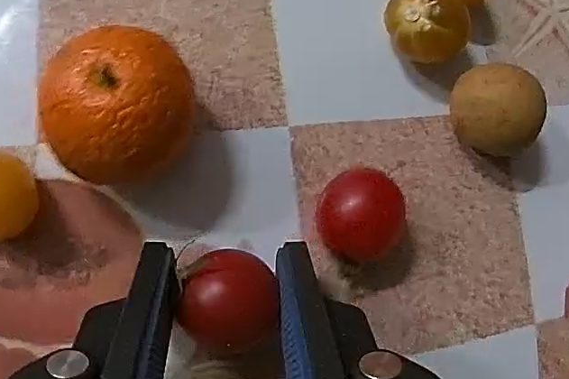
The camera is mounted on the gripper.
What distance separates the yellow tomato seen at x=427, y=23 from the camera, in centimeters? Round it. Number only.
14
How far should the jaws open to grab the orange seen at x=117, y=91, in centimeters? Round it. Number only.
3
What would you say the width of the red tomato seen at x=362, y=206 is, in centimeters? Round it. Number only.
2
Let me know the depth of the orange seen at x=117, y=91. I need it in centimeters. Round it. Number only.
11
